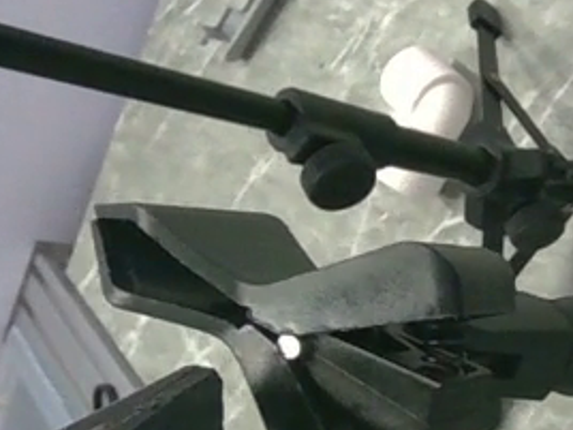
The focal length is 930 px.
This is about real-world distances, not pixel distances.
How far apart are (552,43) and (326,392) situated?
294 millimetres

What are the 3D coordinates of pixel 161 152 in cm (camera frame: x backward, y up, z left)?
(-67.3, 4.1, 8.0)

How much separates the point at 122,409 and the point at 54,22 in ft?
2.071

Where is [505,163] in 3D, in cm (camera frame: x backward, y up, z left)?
(-32.6, 1.9, -7.8)

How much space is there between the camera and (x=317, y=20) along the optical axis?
1.804 feet

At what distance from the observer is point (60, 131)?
766 mm

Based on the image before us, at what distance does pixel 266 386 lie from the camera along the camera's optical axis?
16.0cm

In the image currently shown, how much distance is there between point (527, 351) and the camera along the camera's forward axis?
0.185 m

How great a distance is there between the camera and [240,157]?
594mm

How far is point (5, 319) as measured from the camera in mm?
819

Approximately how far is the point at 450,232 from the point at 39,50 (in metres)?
0.246

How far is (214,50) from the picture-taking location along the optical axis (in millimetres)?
636

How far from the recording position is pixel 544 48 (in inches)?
16.12

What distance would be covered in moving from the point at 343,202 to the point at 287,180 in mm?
273

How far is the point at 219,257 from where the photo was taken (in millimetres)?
167

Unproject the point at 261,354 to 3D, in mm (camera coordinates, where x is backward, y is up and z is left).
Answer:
(-160, -23, 3)
